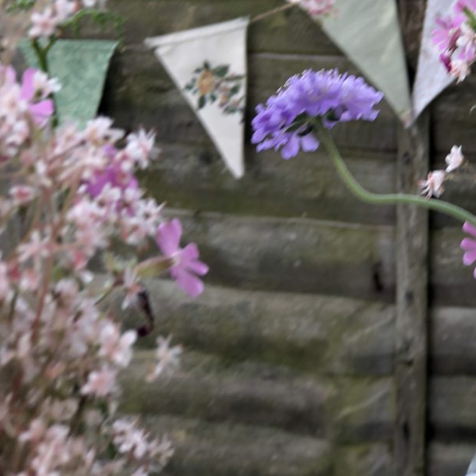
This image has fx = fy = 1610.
- please estimate depth for pixel (263, 23)
In inches, please.
- The image puts pixel (263, 23) at a depth of 37.5 in.
- please estimate depth for the purple scabious flower at pixel (312, 109)
In inches, please.
- The image puts the purple scabious flower at pixel (312, 109) at a depth of 25.8 in.
- please estimate depth for pixel (134, 226)
In inches, please.
- The image puts pixel (134, 226) at a depth of 22.8 in.
